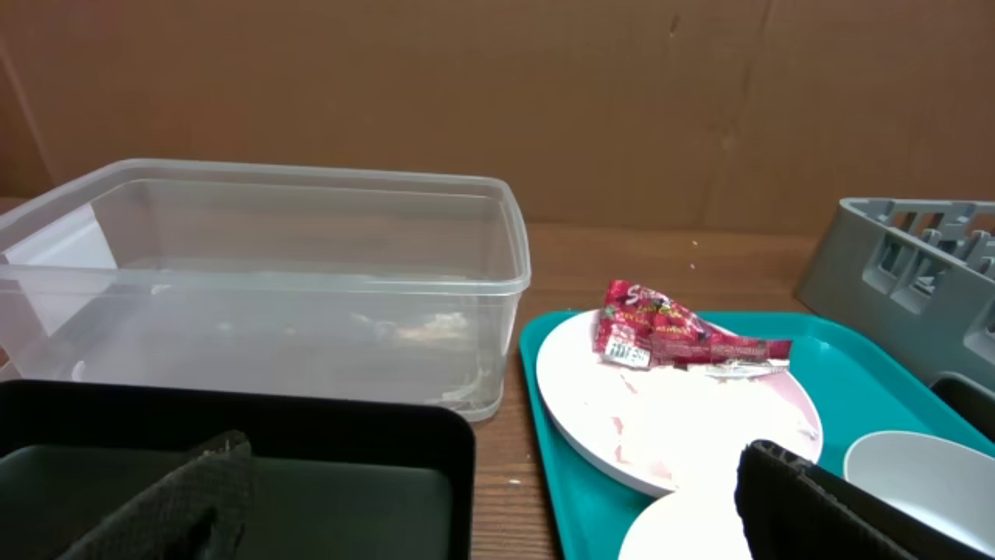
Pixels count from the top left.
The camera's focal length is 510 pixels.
forward fingertip travel left to the plate seen at (661, 425) (inches): 7.1
fingertip-to-white bowl seen at (913, 469) displacement (inches; positive means right and down and forward): (+9.2, +5.7, +5.3)
sideways move to the red snack wrapper seen at (655, 333) (inches; use signs: + is right): +4.6
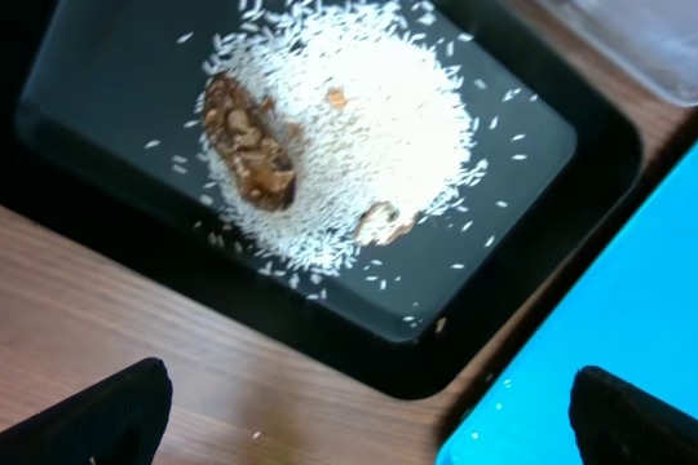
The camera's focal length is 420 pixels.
forward fingertip travel left to the black tray seen at (105, 200) (inches): 5.1
sideways move to the black tray seen at (105, 200) (inches; use signs: + is right): -5.4
